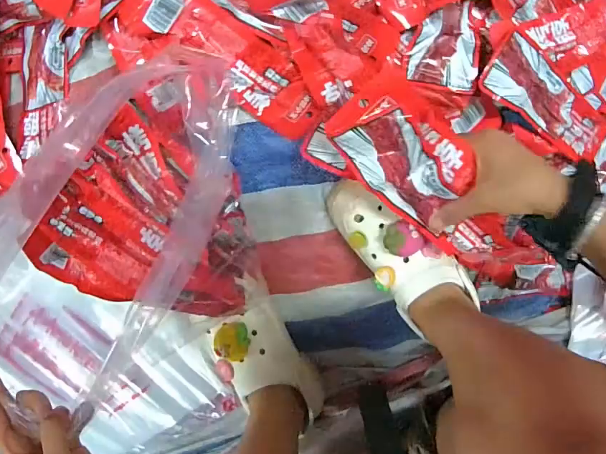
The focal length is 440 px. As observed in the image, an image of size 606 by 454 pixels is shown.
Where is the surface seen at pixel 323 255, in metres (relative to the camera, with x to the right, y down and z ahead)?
(0.024, 0.034, 0.530)

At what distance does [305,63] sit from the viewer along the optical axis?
405 millimetres

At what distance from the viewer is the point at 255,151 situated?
479 mm

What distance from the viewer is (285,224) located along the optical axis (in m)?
0.514

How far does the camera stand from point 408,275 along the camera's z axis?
44.8 centimetres

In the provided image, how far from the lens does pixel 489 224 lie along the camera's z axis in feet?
1.251

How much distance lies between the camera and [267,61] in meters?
0.418

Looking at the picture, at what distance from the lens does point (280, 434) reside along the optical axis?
1.379 feet

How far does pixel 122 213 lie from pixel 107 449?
47.3cm

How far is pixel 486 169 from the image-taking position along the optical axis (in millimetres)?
327

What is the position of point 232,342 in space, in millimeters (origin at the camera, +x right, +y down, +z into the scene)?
(-75, 123, 454)

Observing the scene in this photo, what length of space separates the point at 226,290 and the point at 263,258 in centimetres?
11.4

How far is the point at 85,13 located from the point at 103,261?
0.808 feet

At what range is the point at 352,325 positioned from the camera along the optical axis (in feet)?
1.880

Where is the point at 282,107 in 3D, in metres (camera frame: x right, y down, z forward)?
(-0.022, -0.124, 0.446)
